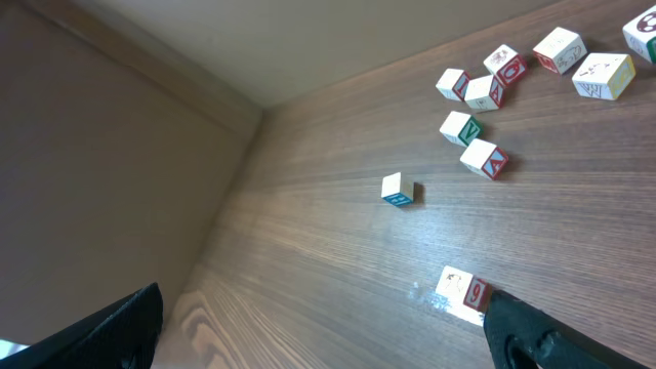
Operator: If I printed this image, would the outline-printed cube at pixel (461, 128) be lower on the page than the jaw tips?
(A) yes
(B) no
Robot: (B)
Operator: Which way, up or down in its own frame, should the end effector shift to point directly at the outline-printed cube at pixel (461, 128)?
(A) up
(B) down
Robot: (B)
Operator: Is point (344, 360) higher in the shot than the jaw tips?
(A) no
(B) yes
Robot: (A)
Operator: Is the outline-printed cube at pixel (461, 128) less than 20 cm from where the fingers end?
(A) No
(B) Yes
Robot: (A)
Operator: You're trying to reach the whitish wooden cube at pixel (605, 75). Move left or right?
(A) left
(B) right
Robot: (B)
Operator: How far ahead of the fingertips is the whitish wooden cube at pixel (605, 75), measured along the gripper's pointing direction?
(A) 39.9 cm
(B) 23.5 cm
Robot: (B)
